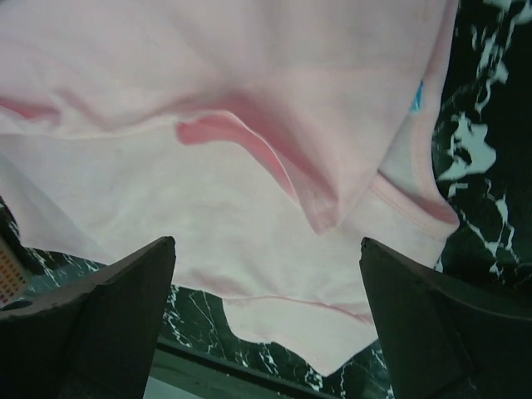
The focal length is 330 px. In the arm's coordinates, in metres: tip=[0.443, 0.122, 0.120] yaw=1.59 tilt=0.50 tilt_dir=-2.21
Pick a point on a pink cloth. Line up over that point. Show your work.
Pink cloth: pixel (231, 128)
Where the gripper would land: (328, 153)
Offset right in the picture ~ -0.069 m
Offset up in the picture ~ 0.015 m
Picture right, in the arm's axes = (cos(yaw), sin(yaw)) = (cos(1.59), sin(1.59)) = (-0.019, 1.000)
Picture up, in the arm's axes = (-sin(yaw), cos(yaw)) = (-1.000, -0.019)
Move = offset right * picture right + offset up * picture up = -0.069 * (-0.019, 1.000) + 0.015 * (-1.000, -0.019) = (-0.014, -0.069) m
Target = tip + move = (0.443, 0.122) + (-0.014, -0.069) = (0.429, 0.053) m
Distance to move = sqrt((-0.014)**2 + (-0.069)**2) = 0.070 m
Lined up to begin with (within 0.02 m)? 0.070 >= 0.02, so no
